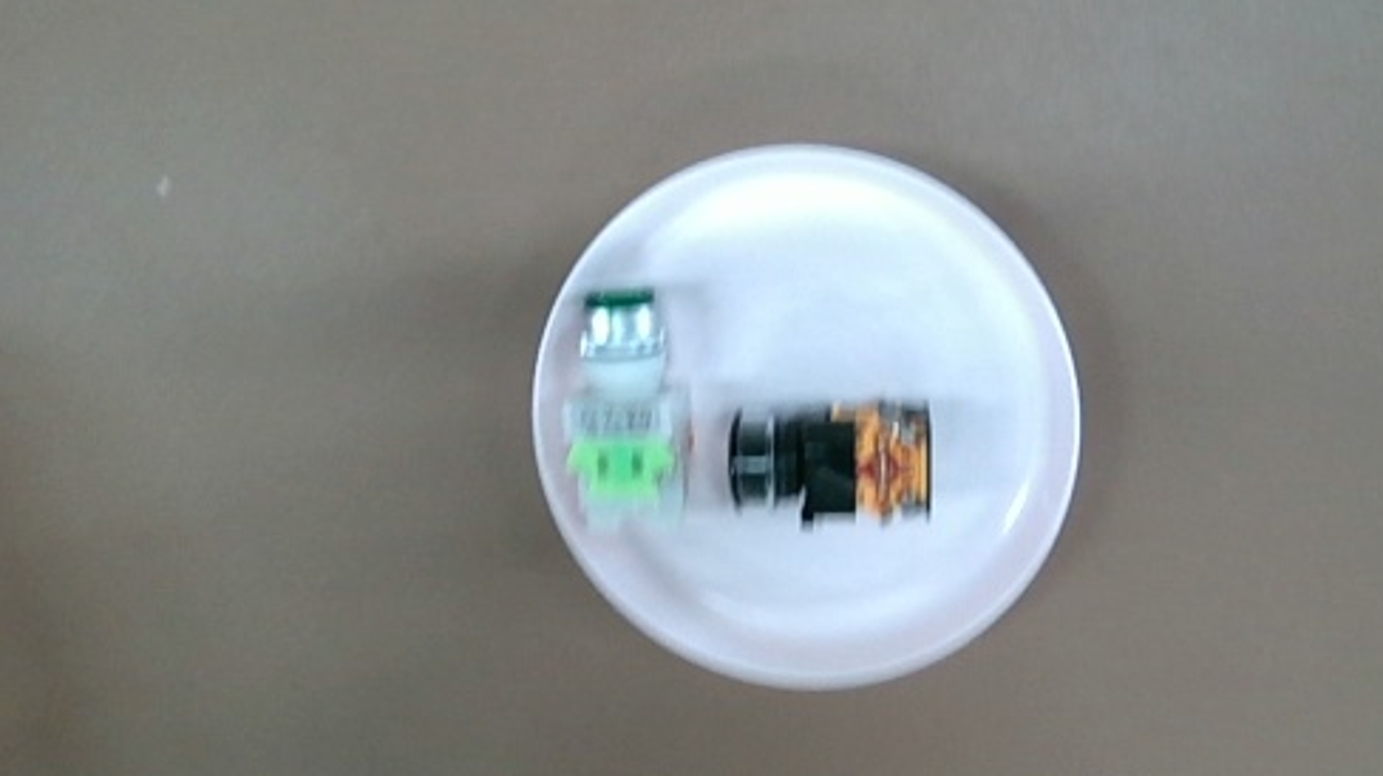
Any idea how wide the plate is in cm? Answer in JSON.

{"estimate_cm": 18.6}

